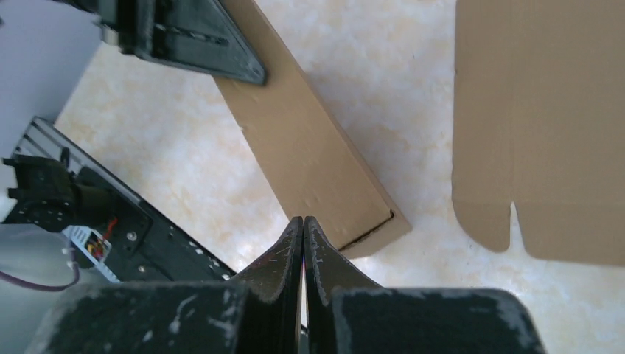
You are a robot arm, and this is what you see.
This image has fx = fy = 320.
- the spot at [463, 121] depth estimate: 14.5 in
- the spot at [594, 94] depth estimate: 12.9 in
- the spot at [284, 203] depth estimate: 8.5 in
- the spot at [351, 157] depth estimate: 8.4 in
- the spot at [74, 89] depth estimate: 26.3 in
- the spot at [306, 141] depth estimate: 8.8 in
